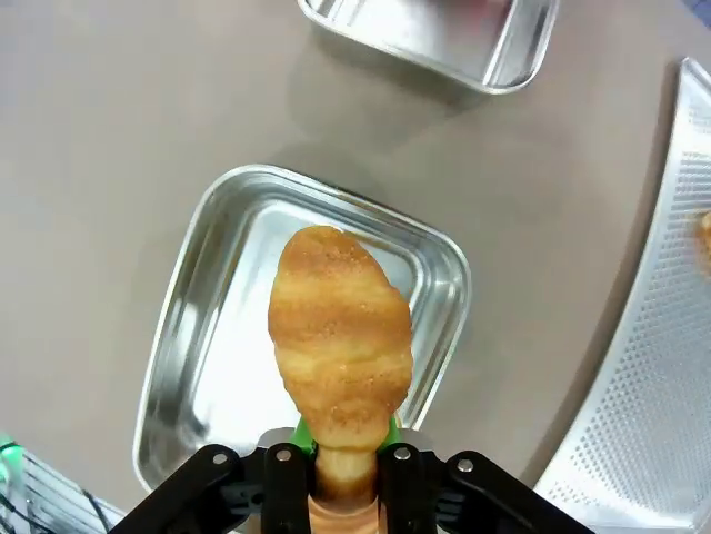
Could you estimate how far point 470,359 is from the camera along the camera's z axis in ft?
0.779

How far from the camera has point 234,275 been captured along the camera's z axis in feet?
0.724

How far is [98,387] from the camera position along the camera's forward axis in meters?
0.232

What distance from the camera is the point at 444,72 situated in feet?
0.569

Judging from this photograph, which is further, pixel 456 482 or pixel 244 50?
pixel 244 50

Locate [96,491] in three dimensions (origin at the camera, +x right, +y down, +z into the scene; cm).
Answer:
(-21.3, 17.7, 24.4)

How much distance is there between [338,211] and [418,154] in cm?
5.9

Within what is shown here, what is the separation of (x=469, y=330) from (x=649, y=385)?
6.66 inches

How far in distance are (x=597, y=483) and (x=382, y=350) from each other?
0.285m

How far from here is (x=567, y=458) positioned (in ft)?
0.819

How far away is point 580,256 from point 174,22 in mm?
301

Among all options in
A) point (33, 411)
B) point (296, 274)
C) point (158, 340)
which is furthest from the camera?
point (33, 411)

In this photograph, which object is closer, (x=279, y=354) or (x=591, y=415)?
(x=279, y=354)

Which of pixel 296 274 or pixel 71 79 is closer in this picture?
pixel 296 274

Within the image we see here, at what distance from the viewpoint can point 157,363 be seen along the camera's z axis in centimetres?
17.2

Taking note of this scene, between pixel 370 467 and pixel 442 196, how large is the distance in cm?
16.2

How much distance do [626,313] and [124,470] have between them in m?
0.382

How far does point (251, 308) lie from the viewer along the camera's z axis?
0.224 meters

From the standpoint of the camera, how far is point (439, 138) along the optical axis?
219mm

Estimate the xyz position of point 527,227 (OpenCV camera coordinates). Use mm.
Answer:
(103, -28, 228)

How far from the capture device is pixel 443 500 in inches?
3.57

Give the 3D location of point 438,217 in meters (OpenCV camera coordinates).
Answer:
(0.047, -0.033, 0.225)

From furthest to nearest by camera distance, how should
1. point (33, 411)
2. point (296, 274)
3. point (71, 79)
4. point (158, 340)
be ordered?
point (33, 411), point (71, 79), point (158, 340), point (296, 274)
